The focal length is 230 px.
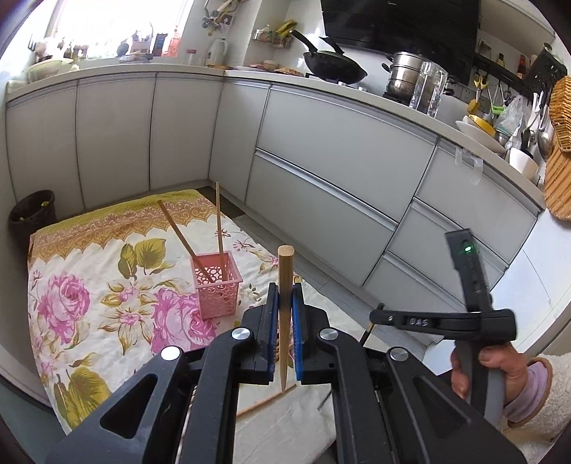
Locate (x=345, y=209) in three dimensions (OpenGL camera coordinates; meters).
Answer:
(0.226, 0.087, -0.830)

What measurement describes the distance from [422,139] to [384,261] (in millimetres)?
454

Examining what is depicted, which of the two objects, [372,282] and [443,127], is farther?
[372,282]

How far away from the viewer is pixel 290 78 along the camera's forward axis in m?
0.769

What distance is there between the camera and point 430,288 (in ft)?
2.219

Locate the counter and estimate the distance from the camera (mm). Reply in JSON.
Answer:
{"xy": [360, 94], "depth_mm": 624}

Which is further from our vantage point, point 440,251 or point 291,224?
point 291,224

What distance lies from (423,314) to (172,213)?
651mm

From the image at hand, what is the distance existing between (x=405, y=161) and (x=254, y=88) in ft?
2.538

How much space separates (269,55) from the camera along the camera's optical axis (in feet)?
4.337

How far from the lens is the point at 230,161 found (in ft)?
3.924

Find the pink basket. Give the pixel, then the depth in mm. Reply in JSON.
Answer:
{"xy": [215, 285], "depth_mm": 331}

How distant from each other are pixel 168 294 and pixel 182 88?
104.0 centimetres

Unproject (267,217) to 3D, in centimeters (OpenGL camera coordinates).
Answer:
(-9.2, 7.4, -113.0)

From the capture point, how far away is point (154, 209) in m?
0.594

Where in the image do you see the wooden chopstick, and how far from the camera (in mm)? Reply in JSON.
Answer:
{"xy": [285, 288], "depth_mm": 125}

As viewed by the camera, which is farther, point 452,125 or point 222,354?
point 452,125

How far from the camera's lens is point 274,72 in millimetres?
1206

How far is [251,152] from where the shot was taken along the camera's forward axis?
1069mm

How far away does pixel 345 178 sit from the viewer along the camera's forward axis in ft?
2.594
